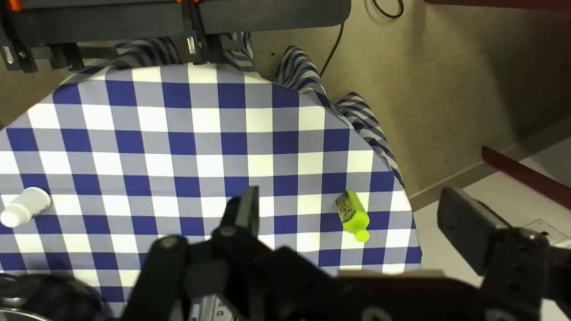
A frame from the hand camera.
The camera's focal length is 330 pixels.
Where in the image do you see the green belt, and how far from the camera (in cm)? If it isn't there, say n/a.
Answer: n/a
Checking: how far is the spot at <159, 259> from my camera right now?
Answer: 9.9 centimeters
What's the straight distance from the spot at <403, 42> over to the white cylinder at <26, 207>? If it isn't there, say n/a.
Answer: 128.2 centimeters
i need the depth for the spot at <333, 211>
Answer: 61.2 centimeters
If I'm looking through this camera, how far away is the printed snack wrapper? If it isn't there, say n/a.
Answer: n/a
